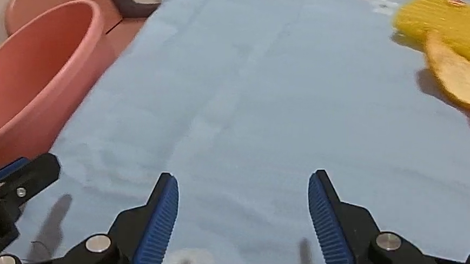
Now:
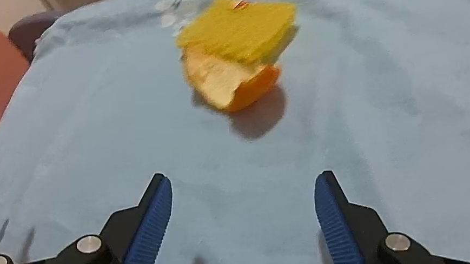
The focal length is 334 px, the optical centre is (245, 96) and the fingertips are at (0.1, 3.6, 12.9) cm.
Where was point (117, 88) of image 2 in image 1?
[310, 52]
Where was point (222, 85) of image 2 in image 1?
[456, 78]
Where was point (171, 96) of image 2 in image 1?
[385, 76]
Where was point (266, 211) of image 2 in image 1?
out of view
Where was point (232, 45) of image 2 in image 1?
[463, 41]
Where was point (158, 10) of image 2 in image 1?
out of view
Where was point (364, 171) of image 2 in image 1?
out of view
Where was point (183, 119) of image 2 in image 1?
[410, 105]
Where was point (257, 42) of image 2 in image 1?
out of view
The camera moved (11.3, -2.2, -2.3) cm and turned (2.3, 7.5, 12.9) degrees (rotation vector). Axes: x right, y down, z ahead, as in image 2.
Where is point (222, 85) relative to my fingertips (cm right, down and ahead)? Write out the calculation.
Same point in image 1: (456, 78)
Lens distortion: too large to triangulate
Depth ≈ 20.7 cm
Right of the camera = (x − centre x) × depth ÷ focal length = (222 − 245) × 20.7 ÷ 334 = -1.4 cm
Down from the camera = (y − centre y) × depth ÷ focal length = (85 − 96) × 20.7 ÷ 334 = -0.7 cm
Offset = (right, down, depth) − fingertips = (-1.4, -0.7, 20.7) − (0.1, 3.6, 12.9) = (-1.5, -4.3, 7.8) cm
Would the fingertips close on that exact spot? no
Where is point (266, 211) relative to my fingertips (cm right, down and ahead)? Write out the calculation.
Same point in image 1: out of view, so can't triangulate
Depth ≈ 15.2 cm
Right of the camera ≈ 1.0 cm
Down from the camera ≈ 5.5 cm
Offset = (right, down, depth) − fingertips = (1.0, 5.5, 15.2) − (0.1, 3.6, 12.9) = (0.9, 1.9, 2.3) cm
Would the fingertips close on that exact spot? no
